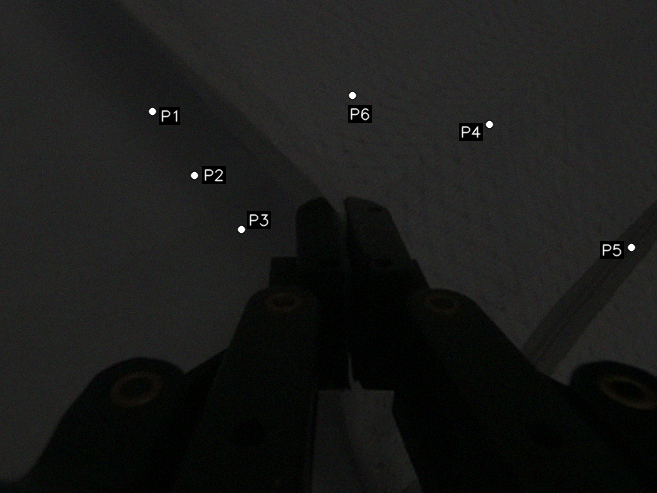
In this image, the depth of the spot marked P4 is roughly 160 mm.
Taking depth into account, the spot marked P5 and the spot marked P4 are 69 mm apart.
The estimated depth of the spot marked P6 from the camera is 143 mm.
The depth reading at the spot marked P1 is 117 mm.
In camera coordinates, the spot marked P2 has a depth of 115 mm.
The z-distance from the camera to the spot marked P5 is 166 mm.
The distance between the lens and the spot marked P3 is 114 mm.
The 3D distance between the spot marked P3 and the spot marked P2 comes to 19 mm.
